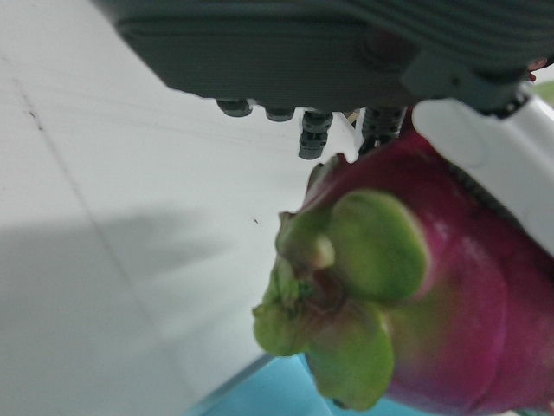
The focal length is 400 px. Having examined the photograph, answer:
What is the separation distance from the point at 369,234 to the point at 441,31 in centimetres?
5.0

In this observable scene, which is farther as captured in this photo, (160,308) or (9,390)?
(160,308)

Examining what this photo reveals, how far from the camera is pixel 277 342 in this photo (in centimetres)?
11.3

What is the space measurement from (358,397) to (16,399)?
177mm

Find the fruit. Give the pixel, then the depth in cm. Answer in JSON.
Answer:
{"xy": [424, 313], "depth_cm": 9.7}

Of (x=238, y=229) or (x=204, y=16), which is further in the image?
(x=238, y=229)

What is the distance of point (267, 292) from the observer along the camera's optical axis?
4.83 inches

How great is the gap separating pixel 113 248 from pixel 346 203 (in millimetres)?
233

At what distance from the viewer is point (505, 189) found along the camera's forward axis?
84 millimetres

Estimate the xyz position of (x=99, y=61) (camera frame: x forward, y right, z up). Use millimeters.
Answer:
(434, -194, 156)

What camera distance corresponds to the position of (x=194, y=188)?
0.416m

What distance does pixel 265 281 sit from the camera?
1.329ft

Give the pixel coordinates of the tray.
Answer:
(260, 394)

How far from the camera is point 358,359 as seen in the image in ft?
0.327

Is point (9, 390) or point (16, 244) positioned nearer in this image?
point (9, 390)

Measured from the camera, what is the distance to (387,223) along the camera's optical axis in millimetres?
97

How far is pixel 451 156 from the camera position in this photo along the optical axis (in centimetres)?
8.8

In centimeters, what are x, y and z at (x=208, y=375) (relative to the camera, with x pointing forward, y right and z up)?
(28.3, -5.0, -12.0)

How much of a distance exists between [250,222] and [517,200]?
0.385 m
